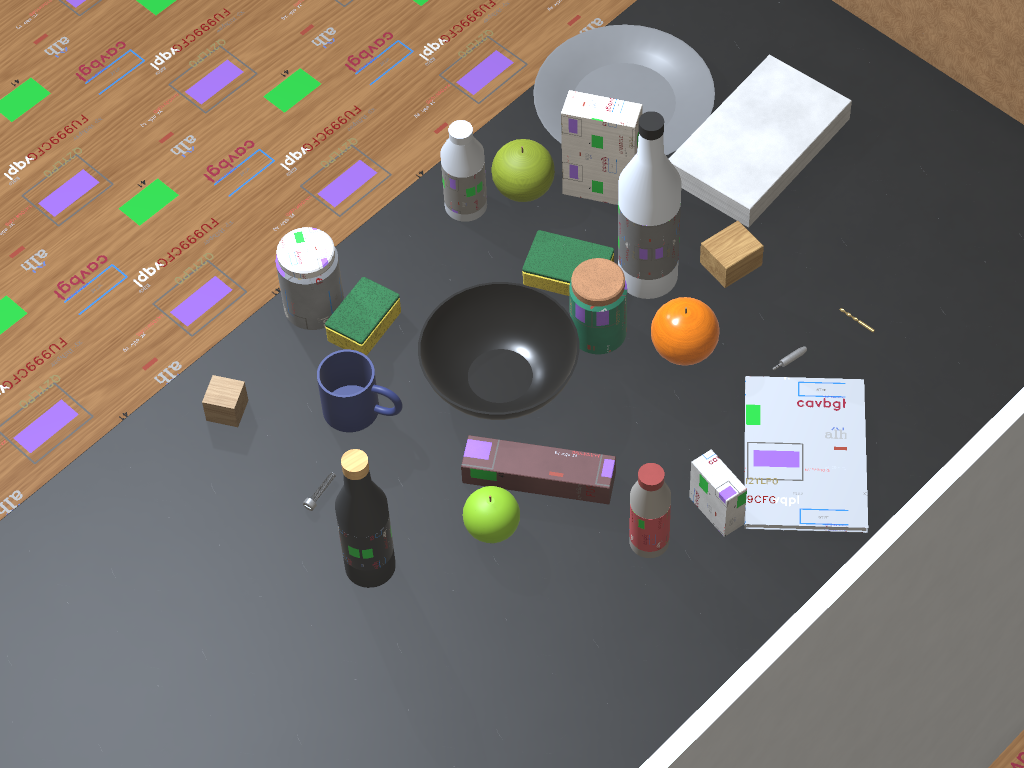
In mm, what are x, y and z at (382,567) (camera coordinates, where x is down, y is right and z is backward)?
(213, -150, -2975)

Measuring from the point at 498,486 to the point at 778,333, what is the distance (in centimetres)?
41.2

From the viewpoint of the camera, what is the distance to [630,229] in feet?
10.239

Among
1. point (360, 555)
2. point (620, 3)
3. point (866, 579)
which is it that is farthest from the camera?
point (620, 3)

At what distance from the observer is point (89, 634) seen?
2.979 m

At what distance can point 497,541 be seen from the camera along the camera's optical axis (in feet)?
9.864

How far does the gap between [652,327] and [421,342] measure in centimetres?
28.3

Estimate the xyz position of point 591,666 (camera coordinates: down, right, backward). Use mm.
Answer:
(324, 91, -2936)

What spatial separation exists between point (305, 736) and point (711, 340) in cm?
69.4

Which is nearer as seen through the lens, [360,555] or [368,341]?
[360,555]

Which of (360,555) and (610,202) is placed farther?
(610,202)

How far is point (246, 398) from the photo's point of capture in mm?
3146

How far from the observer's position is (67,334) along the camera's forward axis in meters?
4.116

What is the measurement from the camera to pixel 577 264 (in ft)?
10.551

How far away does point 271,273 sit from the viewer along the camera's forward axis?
417.2cm

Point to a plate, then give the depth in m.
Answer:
(629, 76), 3.427 m

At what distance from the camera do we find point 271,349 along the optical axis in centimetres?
319.9

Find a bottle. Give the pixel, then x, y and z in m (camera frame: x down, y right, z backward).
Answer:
(463,173), at (-0.265, -0.061, -3.221)

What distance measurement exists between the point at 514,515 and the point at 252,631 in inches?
13.10
